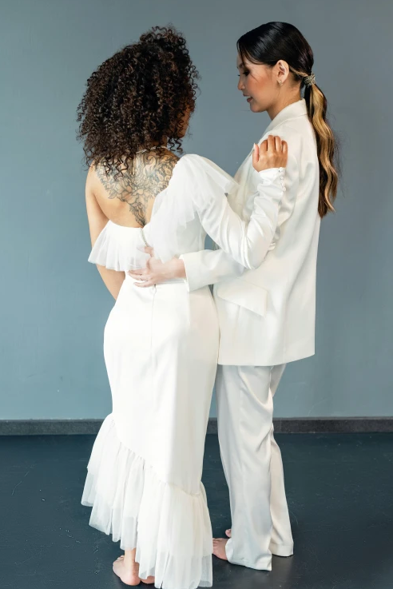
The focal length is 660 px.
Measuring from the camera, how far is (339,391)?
150 inches

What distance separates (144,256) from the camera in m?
2.11

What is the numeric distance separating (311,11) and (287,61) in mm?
1478

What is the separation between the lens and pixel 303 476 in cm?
319

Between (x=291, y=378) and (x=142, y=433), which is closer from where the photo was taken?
(x=142, y=433)

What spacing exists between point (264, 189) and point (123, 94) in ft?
1.66

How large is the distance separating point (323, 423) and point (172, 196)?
2.23 m

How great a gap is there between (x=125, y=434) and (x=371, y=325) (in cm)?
201

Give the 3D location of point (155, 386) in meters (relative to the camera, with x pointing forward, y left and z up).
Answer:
(2.12, 0.13, -0.29)

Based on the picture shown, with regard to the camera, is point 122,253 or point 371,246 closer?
point 122,253

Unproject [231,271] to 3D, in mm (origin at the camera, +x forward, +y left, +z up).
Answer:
(2128, -111, 74)

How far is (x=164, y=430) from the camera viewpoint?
6.91 ft

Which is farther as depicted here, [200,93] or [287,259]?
[200,93]

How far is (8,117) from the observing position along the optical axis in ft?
11.4

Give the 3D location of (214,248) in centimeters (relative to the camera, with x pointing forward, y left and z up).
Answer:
(239, -6, 17)

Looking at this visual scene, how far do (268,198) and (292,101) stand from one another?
460mm

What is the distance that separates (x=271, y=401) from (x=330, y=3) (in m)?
2.24

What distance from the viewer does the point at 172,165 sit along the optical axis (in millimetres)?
2005

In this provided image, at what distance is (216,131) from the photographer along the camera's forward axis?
355 centimetres

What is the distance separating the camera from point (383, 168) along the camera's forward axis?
11.9 feet

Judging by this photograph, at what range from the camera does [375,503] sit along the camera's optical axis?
9.51 feet
